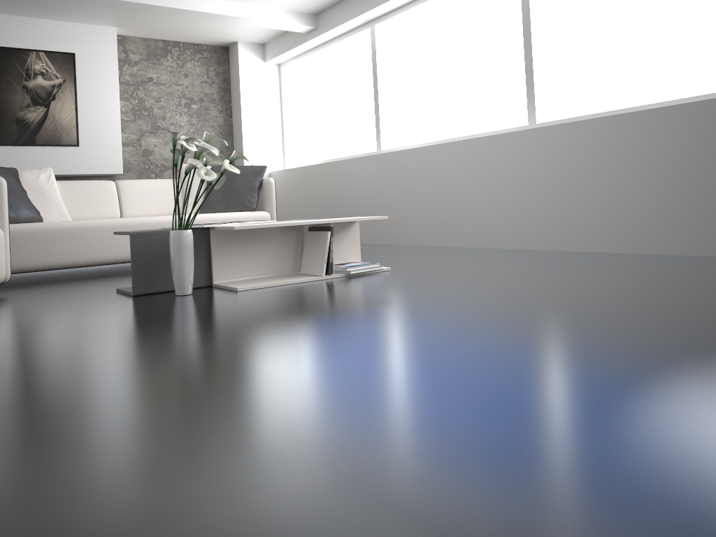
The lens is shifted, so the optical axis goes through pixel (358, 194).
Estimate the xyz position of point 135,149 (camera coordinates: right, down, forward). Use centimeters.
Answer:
(-259, -52, 718)

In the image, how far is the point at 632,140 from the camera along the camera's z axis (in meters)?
3.78

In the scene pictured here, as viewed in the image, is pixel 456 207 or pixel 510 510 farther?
pixel 456 207

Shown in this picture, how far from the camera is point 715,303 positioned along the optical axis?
2032mm

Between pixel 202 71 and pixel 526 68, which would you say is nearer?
pixel 526 68

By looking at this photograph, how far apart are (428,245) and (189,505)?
15.2 ft

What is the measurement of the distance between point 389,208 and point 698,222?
2.85 meters

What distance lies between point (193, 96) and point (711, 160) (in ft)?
19.3

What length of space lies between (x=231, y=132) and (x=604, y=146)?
5.08 metres

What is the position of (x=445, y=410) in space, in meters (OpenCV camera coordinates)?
(0.16, 0.40, 1.13)

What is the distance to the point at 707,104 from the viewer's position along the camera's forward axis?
3.40 meters

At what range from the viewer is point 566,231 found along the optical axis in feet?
13.8

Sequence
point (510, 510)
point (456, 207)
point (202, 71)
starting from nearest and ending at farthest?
point (510, 510) < point (456, 207) < point (202, 71)

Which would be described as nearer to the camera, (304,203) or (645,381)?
(645,381)

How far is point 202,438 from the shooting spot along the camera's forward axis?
3.47 feet

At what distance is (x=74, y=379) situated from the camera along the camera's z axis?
1.50 metres

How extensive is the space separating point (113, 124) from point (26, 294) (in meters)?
3.78

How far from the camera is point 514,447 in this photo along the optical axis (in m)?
0.95

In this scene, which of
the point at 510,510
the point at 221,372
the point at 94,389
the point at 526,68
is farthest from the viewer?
the point at 526,68

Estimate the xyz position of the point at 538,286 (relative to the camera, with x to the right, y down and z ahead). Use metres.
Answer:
(0.77, 0.39, 2.63)

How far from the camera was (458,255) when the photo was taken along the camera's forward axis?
429 cm

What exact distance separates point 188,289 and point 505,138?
2686 millimetres

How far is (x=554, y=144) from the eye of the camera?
4253 millimetres
